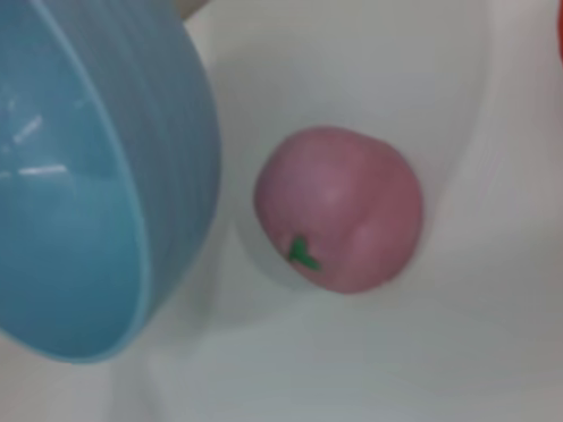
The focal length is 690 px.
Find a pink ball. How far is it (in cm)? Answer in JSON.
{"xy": [338, 209], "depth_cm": 23.6}
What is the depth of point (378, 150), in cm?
24.8
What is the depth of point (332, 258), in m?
0.25
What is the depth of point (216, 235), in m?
0.35
